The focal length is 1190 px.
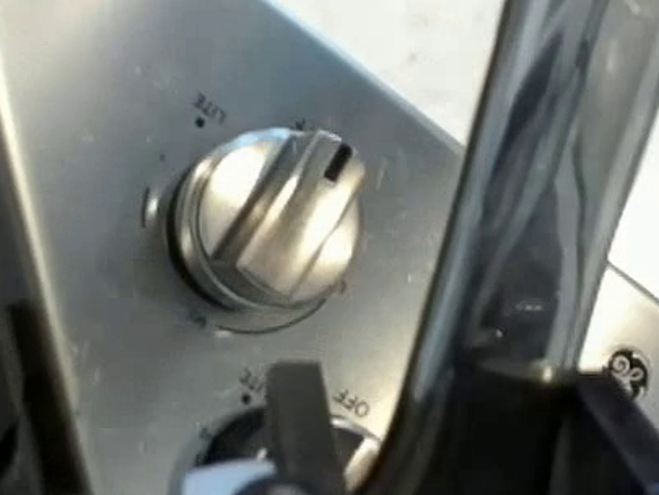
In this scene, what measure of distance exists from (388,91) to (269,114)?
0.109 ft

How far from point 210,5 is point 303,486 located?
0.194 m

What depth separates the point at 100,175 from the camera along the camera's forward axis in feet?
0.940

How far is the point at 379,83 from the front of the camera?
12.31 inches

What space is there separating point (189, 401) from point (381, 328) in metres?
0.054

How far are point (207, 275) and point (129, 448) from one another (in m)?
0.048

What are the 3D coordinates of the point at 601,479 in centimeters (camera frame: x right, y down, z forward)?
(3.3, 2.8, 14.7)

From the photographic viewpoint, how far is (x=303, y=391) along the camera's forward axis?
0.155m

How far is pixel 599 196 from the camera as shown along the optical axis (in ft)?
0.524

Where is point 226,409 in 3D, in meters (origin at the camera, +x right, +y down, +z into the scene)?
(-0.026, 0.040, 0.293)

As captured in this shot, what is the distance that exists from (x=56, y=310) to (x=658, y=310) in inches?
6.59

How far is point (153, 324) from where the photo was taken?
0.288m

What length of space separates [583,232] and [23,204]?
0.160m

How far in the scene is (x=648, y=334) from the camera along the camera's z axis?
0.339 metres

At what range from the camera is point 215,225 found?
0.884 feet

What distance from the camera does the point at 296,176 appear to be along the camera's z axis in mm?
269

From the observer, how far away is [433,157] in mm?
317

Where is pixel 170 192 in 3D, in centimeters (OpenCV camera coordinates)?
(-3.9, -1.3, 29.1)
